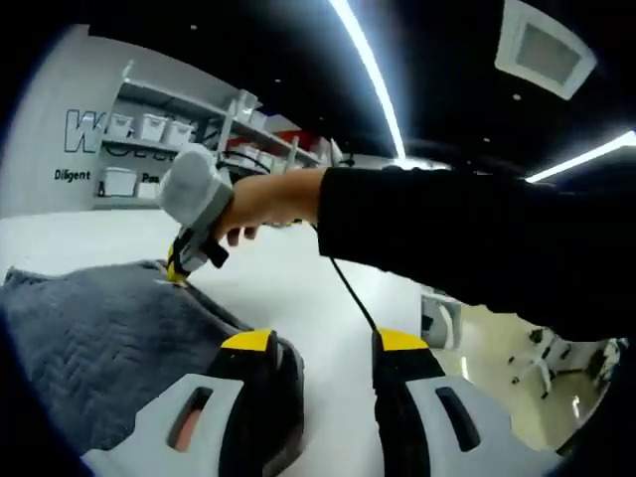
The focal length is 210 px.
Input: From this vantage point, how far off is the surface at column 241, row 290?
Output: It's about 30.4 cm away.
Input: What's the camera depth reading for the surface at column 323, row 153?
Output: That's 495.3 cm.
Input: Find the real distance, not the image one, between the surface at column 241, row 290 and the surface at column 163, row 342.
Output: Around 17.1 cm.
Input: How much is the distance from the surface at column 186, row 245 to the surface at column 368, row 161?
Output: My estimate is 627.8 cm.
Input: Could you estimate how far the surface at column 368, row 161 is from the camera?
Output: About 586.4 cm.
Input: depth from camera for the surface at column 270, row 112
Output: The camera is 358.7 cm from the surface at column 270, row 112.
